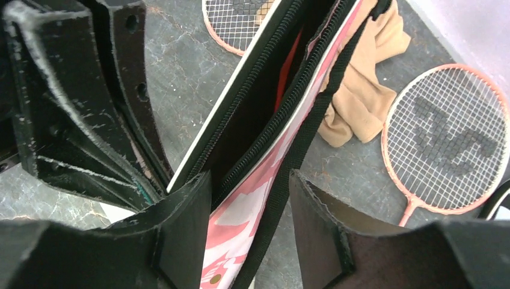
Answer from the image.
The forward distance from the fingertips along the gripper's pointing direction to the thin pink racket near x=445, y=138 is 179mm.
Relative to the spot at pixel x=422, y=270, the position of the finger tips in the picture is higher.
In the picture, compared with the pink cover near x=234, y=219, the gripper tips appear higher.
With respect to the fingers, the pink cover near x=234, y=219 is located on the left.
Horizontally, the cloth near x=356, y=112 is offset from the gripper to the right.
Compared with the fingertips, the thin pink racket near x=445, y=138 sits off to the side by 299mm to the right.
